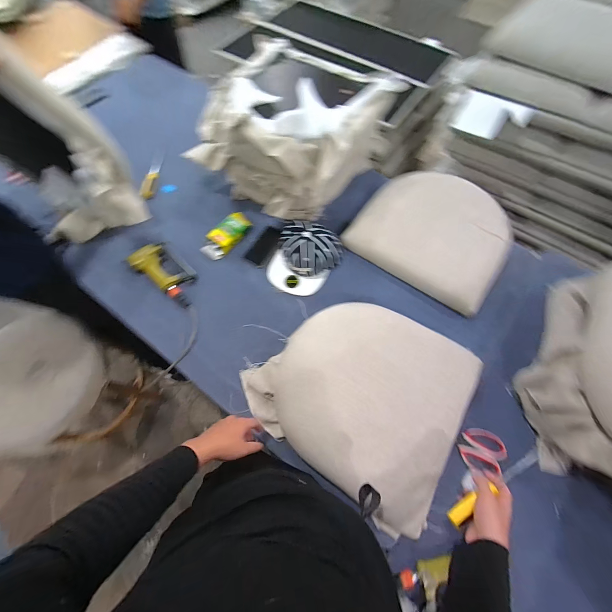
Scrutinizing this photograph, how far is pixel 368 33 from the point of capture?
181.5cm

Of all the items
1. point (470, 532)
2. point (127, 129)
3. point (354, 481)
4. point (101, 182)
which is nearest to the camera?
point (470, 532)

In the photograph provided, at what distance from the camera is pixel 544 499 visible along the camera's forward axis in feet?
2.059

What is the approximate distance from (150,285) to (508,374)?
1.057 m

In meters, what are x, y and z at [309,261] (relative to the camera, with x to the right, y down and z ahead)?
(0.009, -0.131, 0.815)

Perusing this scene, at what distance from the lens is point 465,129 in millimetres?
1099

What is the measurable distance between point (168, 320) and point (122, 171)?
17.13 inches

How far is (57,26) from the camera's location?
1.392 metres

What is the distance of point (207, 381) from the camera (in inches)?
29.82

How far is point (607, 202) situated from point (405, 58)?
1.522 m

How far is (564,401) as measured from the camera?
0.599 metres

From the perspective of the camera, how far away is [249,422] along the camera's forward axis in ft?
2.034

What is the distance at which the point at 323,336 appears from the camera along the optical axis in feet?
2.287

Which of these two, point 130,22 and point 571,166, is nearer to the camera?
point 571,166

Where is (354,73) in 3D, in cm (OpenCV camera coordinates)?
(15.6, -75.4, 89.3)

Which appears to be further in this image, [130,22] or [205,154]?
[130,22]

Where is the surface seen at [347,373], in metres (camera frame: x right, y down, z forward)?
(0.101, 0.164, 0.671)

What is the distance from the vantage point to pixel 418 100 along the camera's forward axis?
55.95 inches

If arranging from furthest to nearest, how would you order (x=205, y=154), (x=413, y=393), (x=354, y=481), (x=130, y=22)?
(x=130, y=22) > (x=205, y=154) > (x=413, y=393) > (x=354, y=481)

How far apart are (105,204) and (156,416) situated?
1.097 metres

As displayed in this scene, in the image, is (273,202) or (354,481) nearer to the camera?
(354,481)

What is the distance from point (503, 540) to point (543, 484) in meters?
0.310

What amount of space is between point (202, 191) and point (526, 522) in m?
1.298
